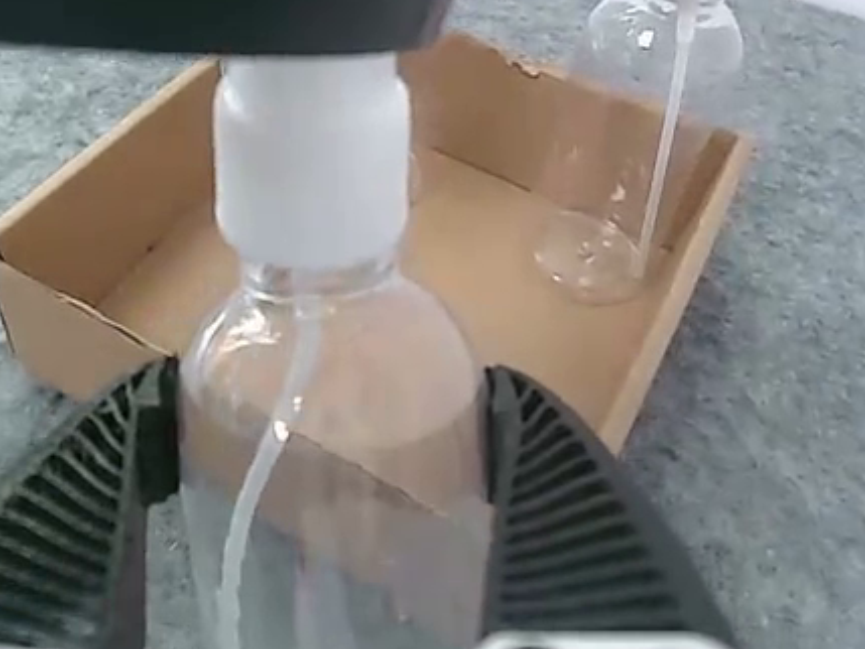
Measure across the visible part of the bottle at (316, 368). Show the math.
Real span: about 4.0 cm
Edge pixels: (182, 372), (476, 364)
Apparent span = sqrt((476 - 182)^2 + (372 - 364)^2) = 294 px
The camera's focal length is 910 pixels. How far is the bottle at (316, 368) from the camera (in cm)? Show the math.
Depth = focal length * real span / apparent span = 910 * 4.0 / 294 = 12.4 cm
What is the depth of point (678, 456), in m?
0.264
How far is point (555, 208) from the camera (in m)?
0.342
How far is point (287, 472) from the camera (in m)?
0.119
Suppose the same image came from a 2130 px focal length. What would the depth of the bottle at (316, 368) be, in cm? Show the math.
Depth = focal length * real span / apparent span = 2130 * 4.0 / 294 = 29.0 cm
